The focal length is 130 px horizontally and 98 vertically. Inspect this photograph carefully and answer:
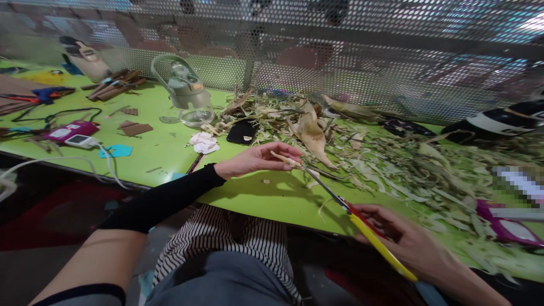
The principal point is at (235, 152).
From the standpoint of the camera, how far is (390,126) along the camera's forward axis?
20.09 inches

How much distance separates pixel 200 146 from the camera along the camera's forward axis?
36.5 cm

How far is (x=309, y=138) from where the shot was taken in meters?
0.39

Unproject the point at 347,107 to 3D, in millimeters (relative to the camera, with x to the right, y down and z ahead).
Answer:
(413, -218, 495)

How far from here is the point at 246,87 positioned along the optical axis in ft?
1.84

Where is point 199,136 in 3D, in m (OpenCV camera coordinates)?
(-0.101, -0.060, 0.381)

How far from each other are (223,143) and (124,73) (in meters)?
0.62

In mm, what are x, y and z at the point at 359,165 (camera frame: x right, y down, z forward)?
(337, 49, 364)

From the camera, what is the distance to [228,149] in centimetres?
37.2

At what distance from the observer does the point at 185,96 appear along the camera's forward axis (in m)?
0.33

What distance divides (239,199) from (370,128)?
1.937 feet

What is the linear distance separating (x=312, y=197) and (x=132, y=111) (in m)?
0.66

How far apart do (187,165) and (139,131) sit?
0.22 meters

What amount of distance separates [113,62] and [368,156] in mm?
1188

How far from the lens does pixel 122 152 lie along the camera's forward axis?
35.9 centimetres

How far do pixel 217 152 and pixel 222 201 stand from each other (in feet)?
0.53

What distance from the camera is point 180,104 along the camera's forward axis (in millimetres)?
349

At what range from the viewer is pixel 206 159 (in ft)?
1.15
